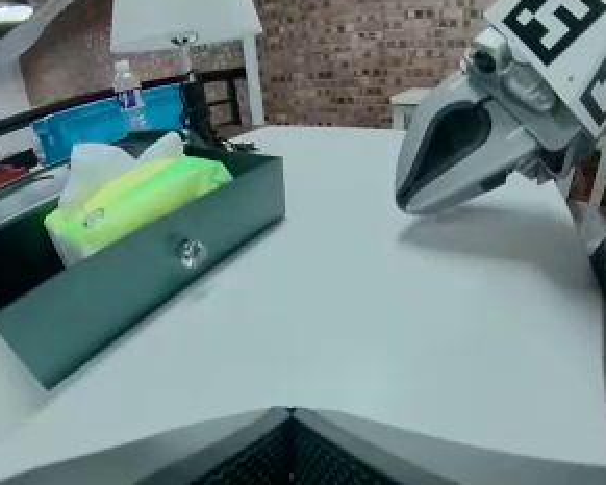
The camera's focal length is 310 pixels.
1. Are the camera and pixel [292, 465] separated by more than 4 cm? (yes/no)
yes
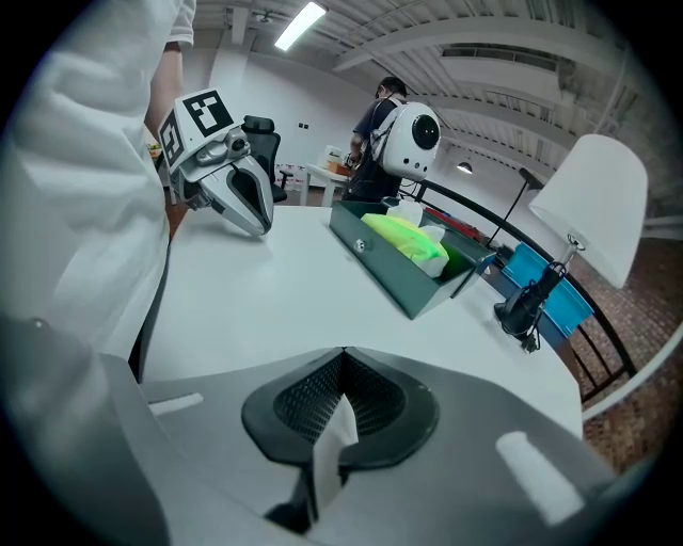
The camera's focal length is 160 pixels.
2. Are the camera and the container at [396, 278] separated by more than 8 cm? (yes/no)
yes
